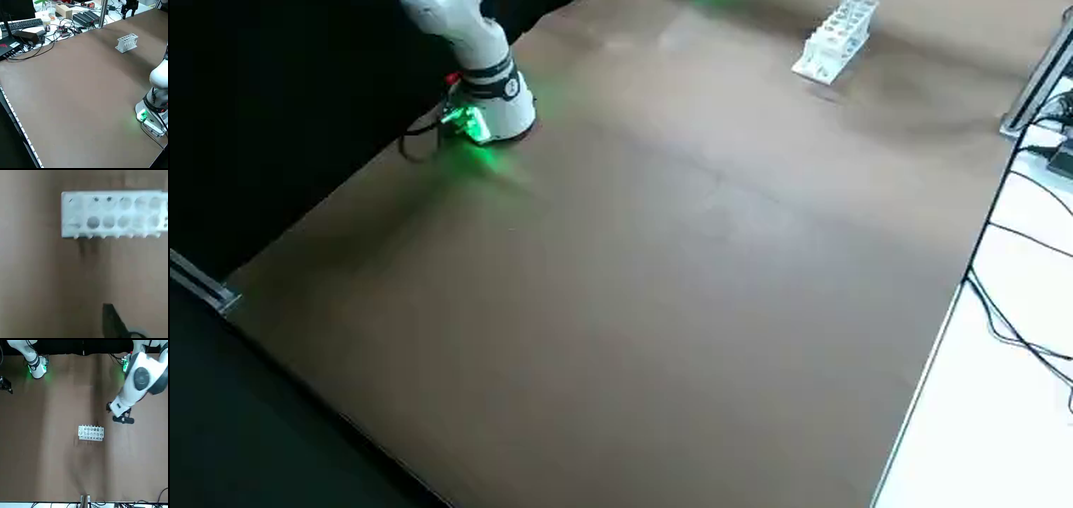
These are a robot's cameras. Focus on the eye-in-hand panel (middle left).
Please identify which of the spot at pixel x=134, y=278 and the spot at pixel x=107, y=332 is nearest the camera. That's the spot at pixel x=107, y=332.
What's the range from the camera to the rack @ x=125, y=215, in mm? Depth: 377 mm.
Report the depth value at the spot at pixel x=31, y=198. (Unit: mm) I'd estimate 425 mm.
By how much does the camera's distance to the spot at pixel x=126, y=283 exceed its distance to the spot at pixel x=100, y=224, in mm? Roughly 165 mm.
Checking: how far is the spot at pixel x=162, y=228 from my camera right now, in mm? Roughly 404 mm.
